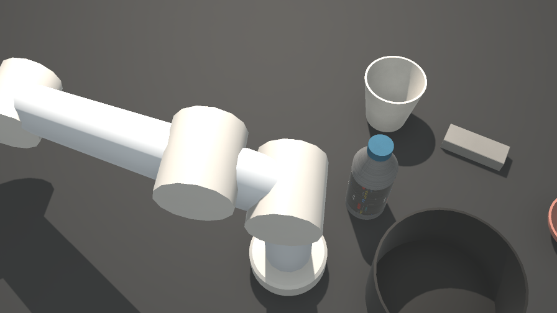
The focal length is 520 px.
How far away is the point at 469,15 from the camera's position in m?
0.921

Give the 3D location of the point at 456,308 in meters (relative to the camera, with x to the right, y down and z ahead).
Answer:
(0.223, 0.191, 0.652)

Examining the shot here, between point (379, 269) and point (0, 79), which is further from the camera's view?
point (379, 269)

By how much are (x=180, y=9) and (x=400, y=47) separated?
39.7cm

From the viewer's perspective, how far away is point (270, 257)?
630mm

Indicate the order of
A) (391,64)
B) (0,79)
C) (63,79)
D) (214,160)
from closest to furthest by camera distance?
(214,160) → (0,79) → (391,64) → (63,79)

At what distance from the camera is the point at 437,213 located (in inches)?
24.87

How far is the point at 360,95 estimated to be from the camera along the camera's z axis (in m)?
0.833

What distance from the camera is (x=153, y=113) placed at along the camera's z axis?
82.2cm

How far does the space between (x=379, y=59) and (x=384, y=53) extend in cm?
13.3

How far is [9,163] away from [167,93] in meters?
0.258

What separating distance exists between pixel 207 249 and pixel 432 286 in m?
0.300

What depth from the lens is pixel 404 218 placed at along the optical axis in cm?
61.9

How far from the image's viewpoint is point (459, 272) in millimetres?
676

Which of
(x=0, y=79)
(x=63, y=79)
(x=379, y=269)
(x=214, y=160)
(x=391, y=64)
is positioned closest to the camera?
(x=214, y=160)

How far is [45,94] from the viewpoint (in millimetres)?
591

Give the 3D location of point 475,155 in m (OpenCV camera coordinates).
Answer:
(0.286, -0.001, 0.755)

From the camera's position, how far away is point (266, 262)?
25.83 inches

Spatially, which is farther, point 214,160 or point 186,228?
point 186,228

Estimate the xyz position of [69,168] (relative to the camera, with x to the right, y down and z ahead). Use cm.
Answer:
(-31.1, 1.8, 77.3)

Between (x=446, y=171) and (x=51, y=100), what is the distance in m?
0.536

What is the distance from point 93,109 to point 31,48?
1.451 ft

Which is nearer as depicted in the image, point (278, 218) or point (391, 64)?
point (278, 218)
